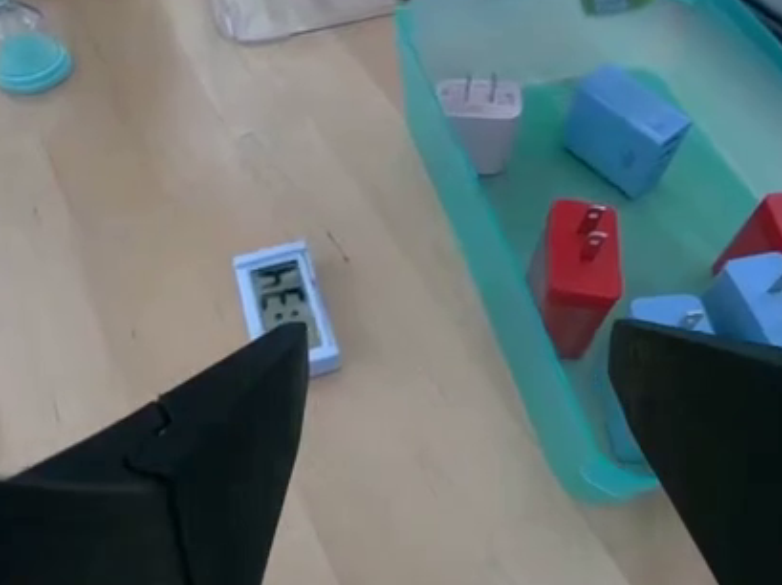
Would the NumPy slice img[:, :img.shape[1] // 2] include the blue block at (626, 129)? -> no
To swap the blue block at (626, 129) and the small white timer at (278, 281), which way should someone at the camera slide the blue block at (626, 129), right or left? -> left
